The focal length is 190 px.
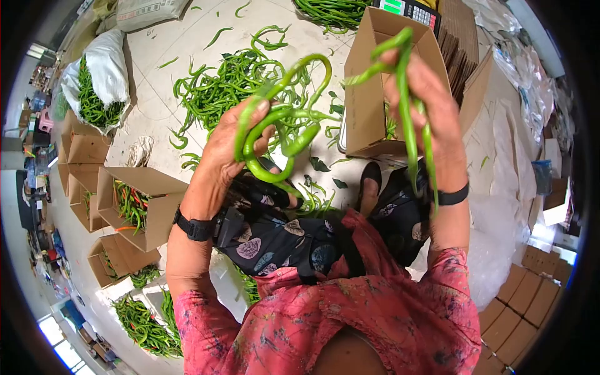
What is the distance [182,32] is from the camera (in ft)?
2.53

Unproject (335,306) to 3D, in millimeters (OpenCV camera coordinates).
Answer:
(53, 162, 197)

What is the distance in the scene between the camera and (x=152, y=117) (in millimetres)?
784

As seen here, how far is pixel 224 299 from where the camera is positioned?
1.795ft

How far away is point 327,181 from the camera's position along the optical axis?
0.74 meters

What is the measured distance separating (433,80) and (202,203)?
332mm

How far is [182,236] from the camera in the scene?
0.24 meters

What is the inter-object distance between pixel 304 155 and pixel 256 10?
842mm

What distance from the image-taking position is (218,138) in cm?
23.4

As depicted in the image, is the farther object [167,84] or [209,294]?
[167,84]

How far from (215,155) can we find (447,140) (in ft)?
0.93

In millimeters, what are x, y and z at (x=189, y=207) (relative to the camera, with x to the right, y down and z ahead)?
(-149, 44, 245)

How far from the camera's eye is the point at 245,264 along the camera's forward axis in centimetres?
39.1

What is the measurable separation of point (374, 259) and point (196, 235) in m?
0.34

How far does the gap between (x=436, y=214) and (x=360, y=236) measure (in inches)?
7.93

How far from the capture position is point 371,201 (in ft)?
2.07

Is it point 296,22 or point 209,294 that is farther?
point 296,22

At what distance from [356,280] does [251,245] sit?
0.21 m

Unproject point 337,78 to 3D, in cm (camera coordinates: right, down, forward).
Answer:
(18.6, -41.4, 71.8)

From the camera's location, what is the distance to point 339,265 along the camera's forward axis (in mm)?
346
